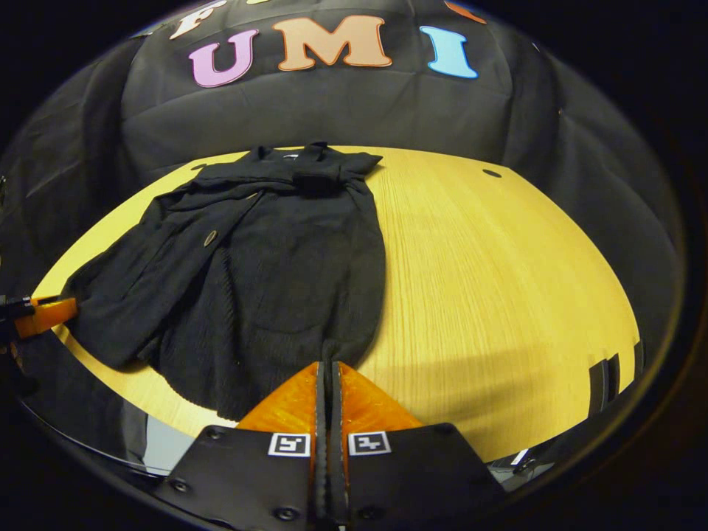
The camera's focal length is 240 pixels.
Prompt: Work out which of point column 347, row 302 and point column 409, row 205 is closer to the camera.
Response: point column 347, row 302

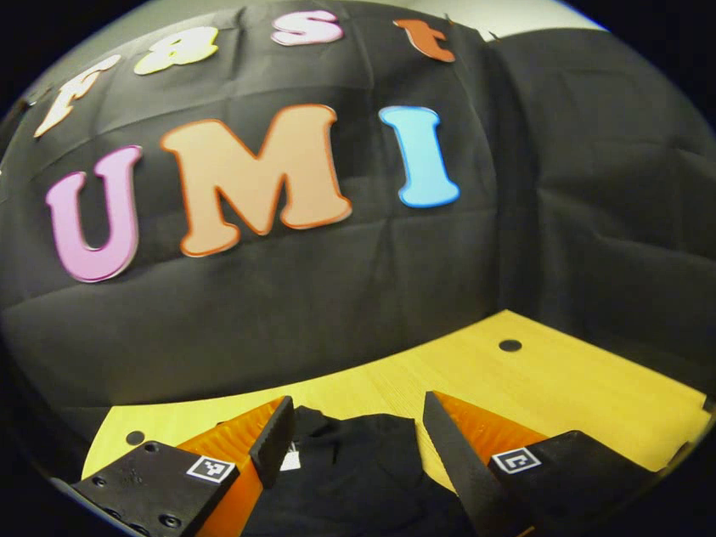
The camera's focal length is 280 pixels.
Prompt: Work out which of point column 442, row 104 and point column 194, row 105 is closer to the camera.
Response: point column 194, row 105

